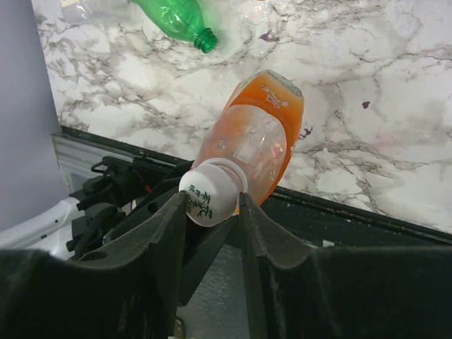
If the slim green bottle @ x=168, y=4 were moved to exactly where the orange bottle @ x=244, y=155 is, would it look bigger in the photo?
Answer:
yes
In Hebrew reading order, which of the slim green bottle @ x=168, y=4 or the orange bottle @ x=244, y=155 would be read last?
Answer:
the slim green bottle
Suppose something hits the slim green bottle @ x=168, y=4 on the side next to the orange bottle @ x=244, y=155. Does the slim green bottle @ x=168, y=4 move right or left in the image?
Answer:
left
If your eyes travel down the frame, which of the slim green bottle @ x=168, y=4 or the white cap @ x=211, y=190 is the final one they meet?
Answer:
the white cap
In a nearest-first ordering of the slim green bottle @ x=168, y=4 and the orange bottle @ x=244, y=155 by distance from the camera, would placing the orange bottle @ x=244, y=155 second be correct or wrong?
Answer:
wrong
